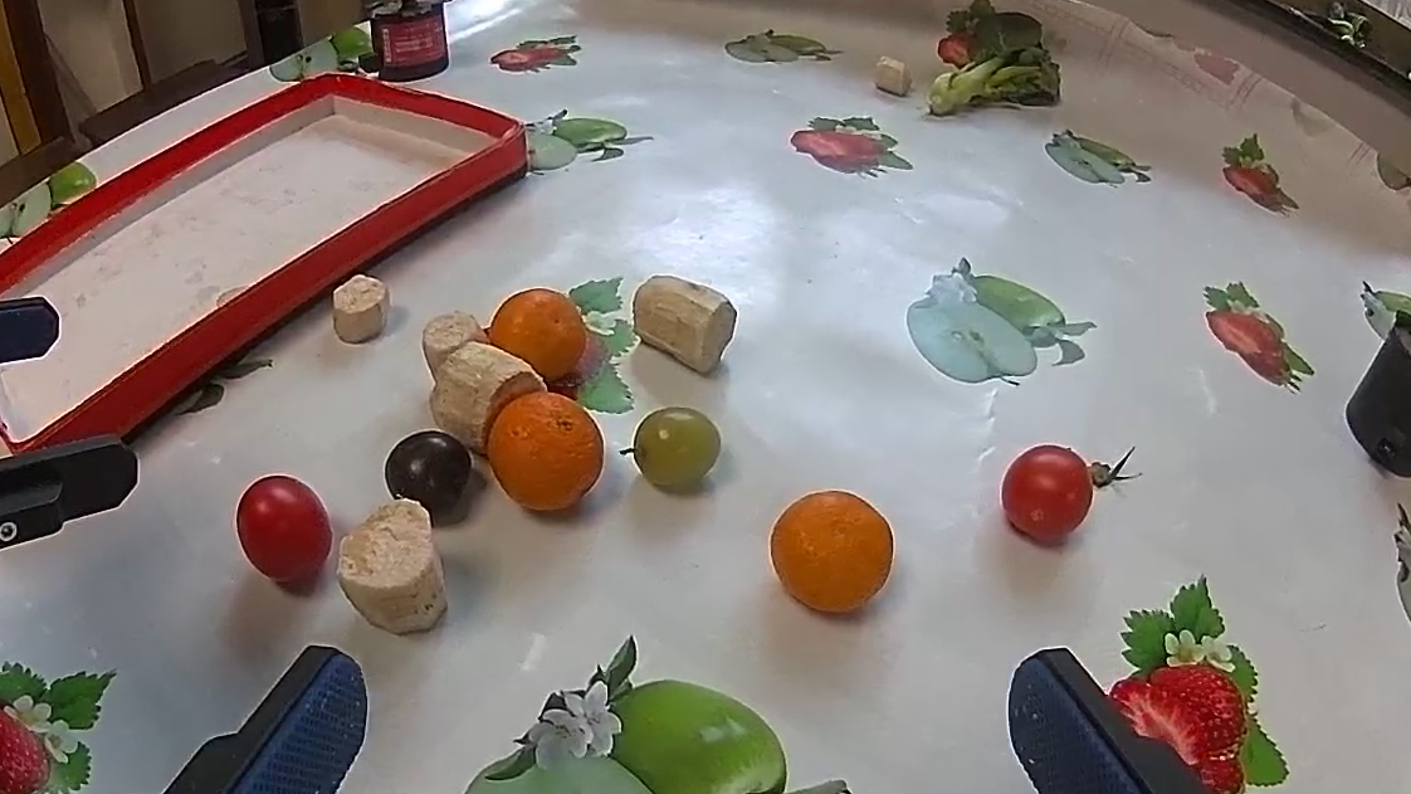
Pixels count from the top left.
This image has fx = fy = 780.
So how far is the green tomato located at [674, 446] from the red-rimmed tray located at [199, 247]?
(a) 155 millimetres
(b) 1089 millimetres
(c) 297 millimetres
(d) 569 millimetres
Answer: (c) 297 millimetres
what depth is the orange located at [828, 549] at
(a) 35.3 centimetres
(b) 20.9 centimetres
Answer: (b) 20.9 centimetres
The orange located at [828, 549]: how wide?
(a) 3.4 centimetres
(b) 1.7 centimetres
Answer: (a) 3.4 centimetres
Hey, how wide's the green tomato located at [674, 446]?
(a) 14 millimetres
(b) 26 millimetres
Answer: (b) 26 millimetres
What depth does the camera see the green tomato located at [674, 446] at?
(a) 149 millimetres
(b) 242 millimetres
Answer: (b) 242 millimetres
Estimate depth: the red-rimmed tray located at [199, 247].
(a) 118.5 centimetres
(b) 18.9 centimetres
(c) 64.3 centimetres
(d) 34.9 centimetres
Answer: (d) 34.9 centimetres
